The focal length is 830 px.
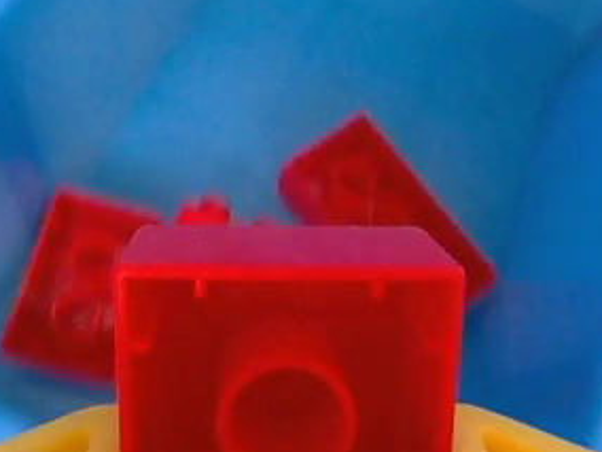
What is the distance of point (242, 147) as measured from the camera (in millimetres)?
270

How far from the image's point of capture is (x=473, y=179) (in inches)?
11.02

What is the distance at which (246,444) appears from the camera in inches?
2.34

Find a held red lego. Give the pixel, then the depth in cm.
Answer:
[285,442], 6.0 cm

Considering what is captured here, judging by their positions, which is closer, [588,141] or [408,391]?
[408,391]

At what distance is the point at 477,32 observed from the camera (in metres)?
0.30

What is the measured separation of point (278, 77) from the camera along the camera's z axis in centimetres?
28.0

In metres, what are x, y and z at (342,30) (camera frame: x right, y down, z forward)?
(0.015, -0.069, 0.290)

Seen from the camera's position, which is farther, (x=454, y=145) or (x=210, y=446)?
(x=454, y=145)

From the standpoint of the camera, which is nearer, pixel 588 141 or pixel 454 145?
pixel 588 141

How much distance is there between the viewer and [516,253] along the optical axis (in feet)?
0.82

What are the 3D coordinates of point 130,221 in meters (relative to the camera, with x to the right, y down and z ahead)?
(-0.048, -0.001, 0.231)

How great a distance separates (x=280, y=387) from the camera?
0.06 meters

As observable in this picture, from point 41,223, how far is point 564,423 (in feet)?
0.49

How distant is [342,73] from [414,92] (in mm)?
26

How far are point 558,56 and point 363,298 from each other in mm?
266

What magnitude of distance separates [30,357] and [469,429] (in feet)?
0.51

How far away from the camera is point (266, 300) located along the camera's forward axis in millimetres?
58
